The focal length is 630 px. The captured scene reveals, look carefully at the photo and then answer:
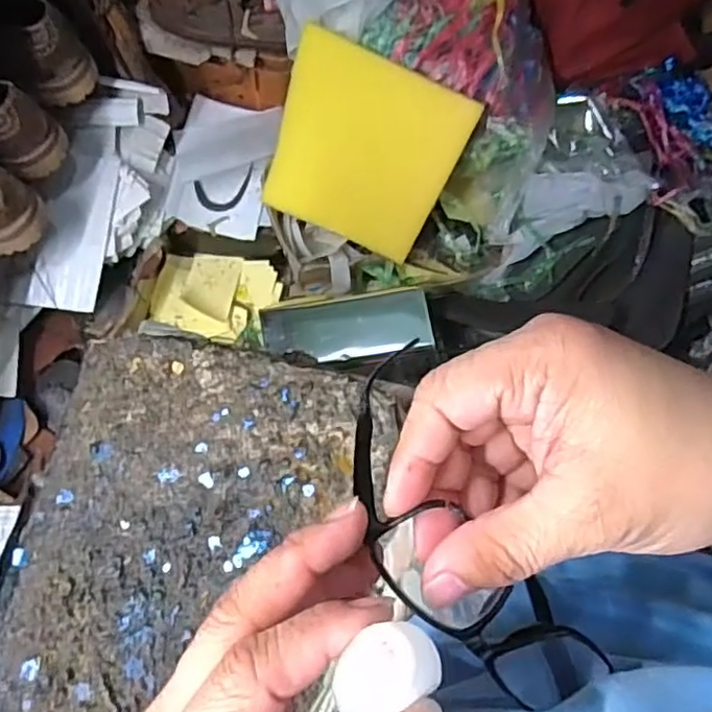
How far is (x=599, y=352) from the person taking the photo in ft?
0.64

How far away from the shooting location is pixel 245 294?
101.8 cm

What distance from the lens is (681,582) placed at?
1.091 ft

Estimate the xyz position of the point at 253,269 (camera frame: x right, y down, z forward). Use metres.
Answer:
(-0.168, -0.141, 1.031)

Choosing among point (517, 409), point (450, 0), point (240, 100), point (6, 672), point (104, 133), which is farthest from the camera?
point (240, 100)

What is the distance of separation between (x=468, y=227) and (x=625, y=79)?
28.3 centimetres

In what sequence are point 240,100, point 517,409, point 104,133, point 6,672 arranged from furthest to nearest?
point 240,100 → point 104,133 → point 6,672 → point 517,409

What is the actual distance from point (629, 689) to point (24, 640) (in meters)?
0.38

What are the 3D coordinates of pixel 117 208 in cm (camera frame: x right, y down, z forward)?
(-32.5, -20.1, 85.2)

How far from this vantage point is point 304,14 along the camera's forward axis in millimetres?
756

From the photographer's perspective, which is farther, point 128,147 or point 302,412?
point 128,147

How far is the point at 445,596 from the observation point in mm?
214

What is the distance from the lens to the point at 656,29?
804mm

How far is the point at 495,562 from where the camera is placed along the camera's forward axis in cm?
20.4

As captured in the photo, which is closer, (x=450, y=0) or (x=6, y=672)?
(x=6, y=672)

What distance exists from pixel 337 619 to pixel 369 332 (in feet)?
2.19

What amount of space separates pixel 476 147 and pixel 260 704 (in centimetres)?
76.2

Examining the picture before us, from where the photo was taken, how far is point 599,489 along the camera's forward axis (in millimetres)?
192

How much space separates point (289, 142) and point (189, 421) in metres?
0.50

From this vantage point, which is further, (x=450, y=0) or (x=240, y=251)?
(x=240, y=251)

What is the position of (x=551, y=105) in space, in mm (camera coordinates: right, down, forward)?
(254, -324, 814)

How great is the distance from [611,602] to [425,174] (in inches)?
24.40

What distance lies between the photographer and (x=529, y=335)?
20.4 centimetres
